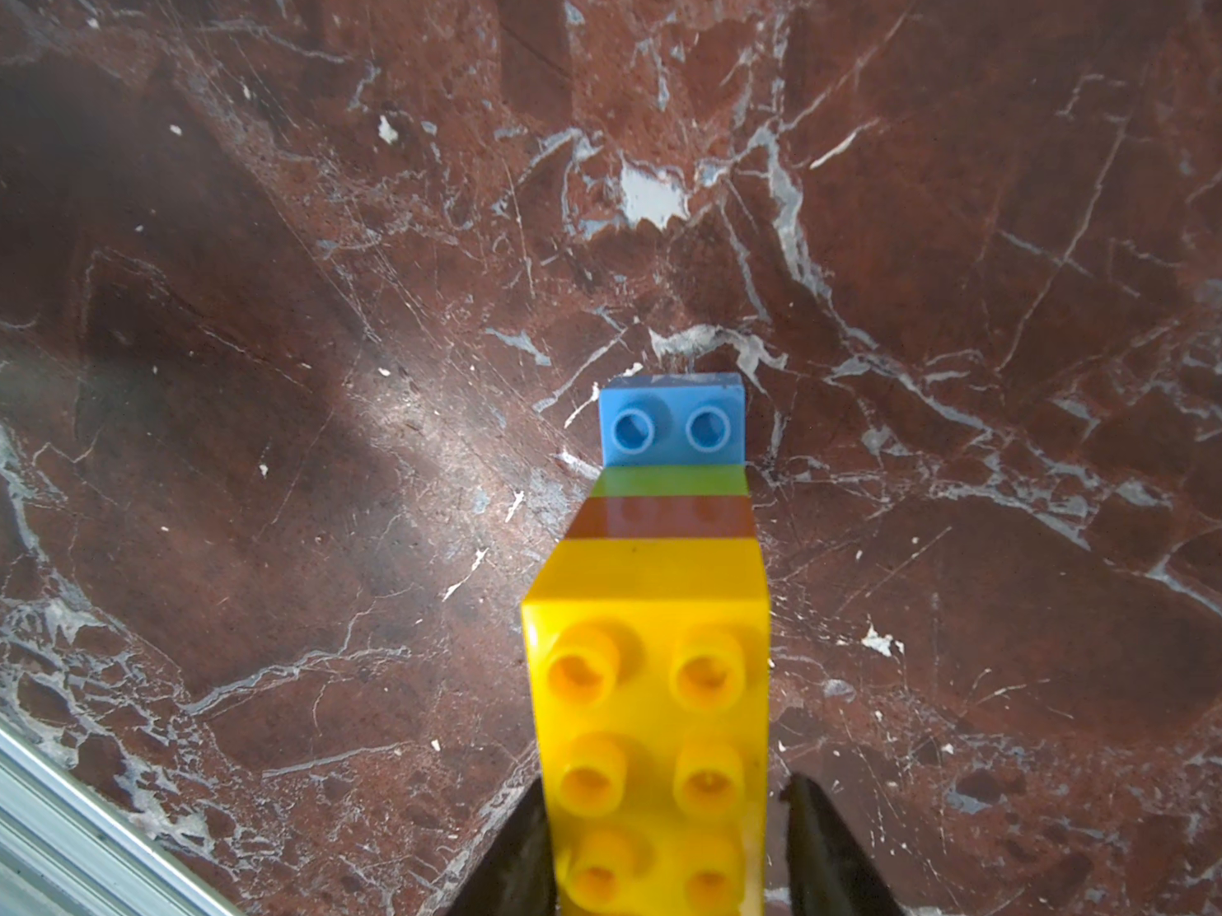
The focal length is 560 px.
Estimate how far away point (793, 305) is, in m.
0.167
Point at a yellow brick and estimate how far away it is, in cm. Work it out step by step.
Pixel: (647, 615)
Edge pixels: (540, 756), (765, 756)
Span in the image = 765 - 540 = 225 px
Real span ≈ 3.0 cm
Depth = focal length × real span / span in the image = 560 × 3.0 / 225 = 7.5 cm
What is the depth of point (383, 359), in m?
0.181
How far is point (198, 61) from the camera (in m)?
0.159
